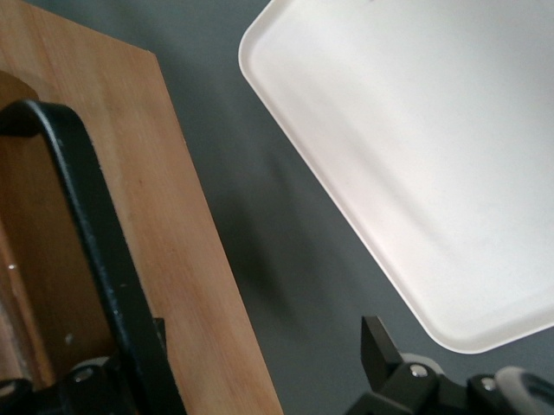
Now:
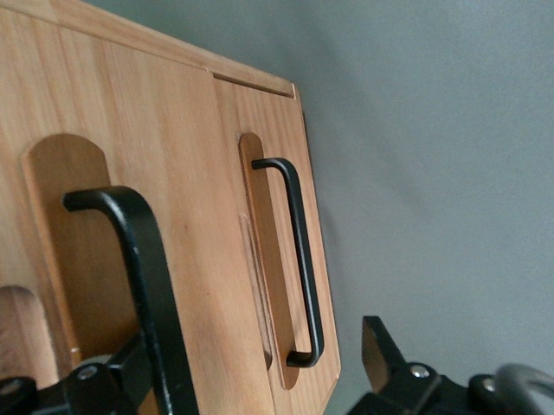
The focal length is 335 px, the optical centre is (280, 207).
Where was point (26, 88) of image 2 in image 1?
out of view
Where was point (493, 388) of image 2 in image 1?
on the gripper
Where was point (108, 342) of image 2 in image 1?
moved
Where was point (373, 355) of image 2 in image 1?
on the gripper
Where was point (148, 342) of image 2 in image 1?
on the gripper
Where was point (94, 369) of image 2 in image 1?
on the gripper
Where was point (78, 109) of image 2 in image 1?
out of view
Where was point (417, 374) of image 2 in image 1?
on the gripper
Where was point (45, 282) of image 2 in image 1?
out of view
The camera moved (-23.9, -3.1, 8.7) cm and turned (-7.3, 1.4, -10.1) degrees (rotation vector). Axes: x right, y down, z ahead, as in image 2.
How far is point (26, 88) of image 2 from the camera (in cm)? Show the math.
Same point in image 1: out of view, so can't triangulate
Depth ≈ 11.5 cm
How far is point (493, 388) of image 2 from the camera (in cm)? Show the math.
Same point in image 1: it moves with the camera, so can't triangulate
Depth ≈ 8.6 cm
